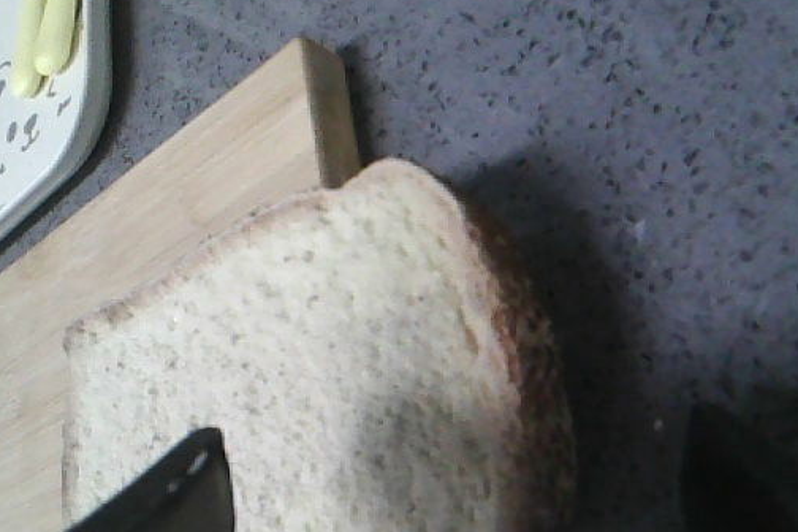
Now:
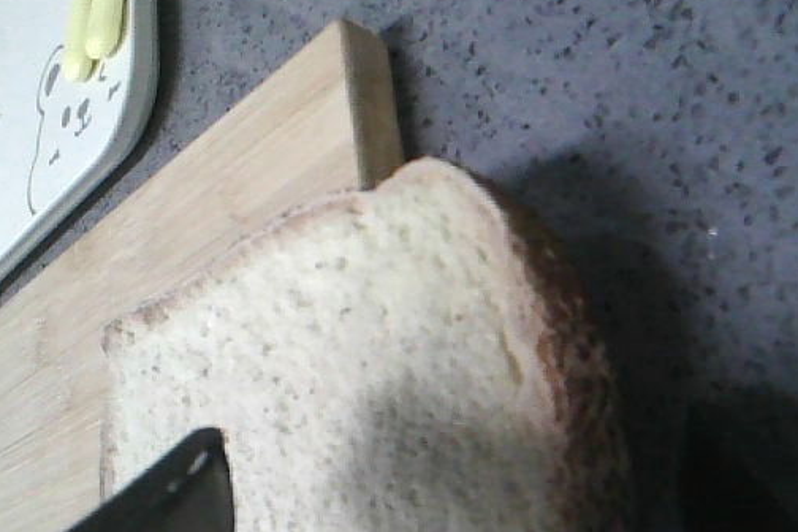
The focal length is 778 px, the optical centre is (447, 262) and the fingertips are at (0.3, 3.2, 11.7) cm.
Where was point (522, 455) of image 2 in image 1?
[479, 414]
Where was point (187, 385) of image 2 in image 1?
[154, 378]
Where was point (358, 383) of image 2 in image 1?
[326, 363]
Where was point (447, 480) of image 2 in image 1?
[411, 442]
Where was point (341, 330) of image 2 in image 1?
[309, 316]
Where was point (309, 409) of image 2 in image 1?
[278, 390]
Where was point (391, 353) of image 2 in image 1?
[358, 334]
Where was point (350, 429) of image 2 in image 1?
[319, 406]
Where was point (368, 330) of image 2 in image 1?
[335, 314]
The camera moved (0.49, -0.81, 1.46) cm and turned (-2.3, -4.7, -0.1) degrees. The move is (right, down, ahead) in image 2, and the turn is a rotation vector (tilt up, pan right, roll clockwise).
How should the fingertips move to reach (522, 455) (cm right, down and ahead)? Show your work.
In image 1: (479, 414)
Lens distortion: small
Corrected for the turn = (479, 414) rotated by (2.3, 4.7, 0.1) degrees = (543, 383)
Shift in y = 383 − 455 = -72 px
Pixels from centre = 383 − 262 = 121 px
Depth = (focal length × move down − pixels from centre × move ahead) / shift = (778 × (-0.81) − 121 × 1.46) / (-72) = (-630.18 − 176.66) / (-72) = -806.84 / (-72) = 11.2 cm
Right of the camera = (x − centre x) × depth / focal length = (522 − 447) × 11.2 / 778 = 1.1 cm
Down from the camera = (y − centre y) × depth / focal length = (455 − 262) × 11.2 / 778 = 2.8 cm
From the fingertips = (right, down, depth) − fingertips = (1.1, 2.8, 11.2) − (0.3, 3.2, 11.7) = (0.8, -0.4, -0.5) cm
Between the fingers? yes
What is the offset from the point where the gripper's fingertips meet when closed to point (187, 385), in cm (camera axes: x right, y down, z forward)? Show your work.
In image 1: (154, 378)
Lens distortion: small
Corrected for the turn = (154, 378) rotated by (2.3, 4.7, 0.1) degrees = (226, 343)
Shift in y = 343 − 385 = -42 px
Pixels from centre = 343 − 262 = 81 px
Depth = (focal length × move down − pixels from centre × move ahead) / shift = (778 × (-0.81) − 81 × 1.46) / (-42) = (-630.18 − 118.26) / (-42) = -748.44 / (-42) = 17.8 cm
Right of the camera = (x − centre x) × depth / focal length = (187 − 447) × 17.8 / 778 = -5.9 cm
Down from the camera = (y − centre y) × depth / focal length = (385 − 262) × 17.8 / 778 = 2.8 cm
From the fingertips = (right, down, depth) − fingertips = (-5.9, 2.8, 17.8) − (0.3, 3.2, 11.7) = (-6.2, -0.4, 6.1) cm
Between the fingers? no
